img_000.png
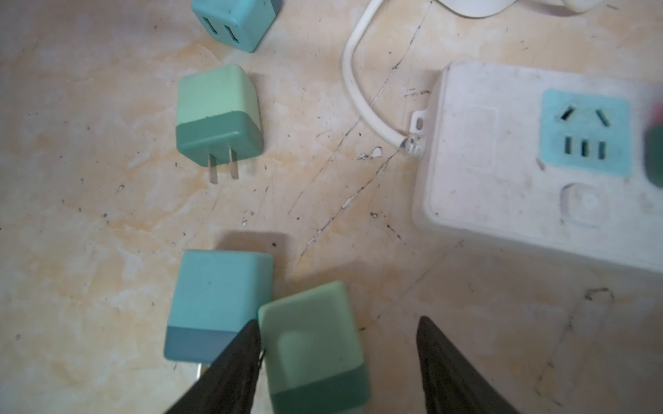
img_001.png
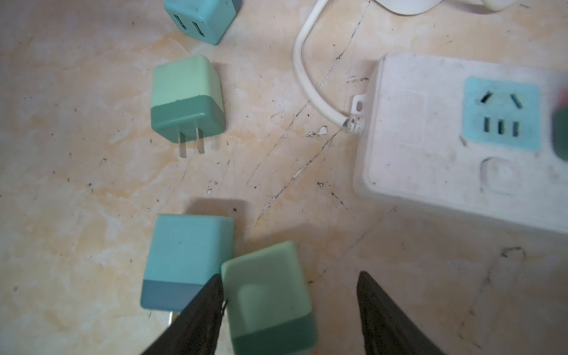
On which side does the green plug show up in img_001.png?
left
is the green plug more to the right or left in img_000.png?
left
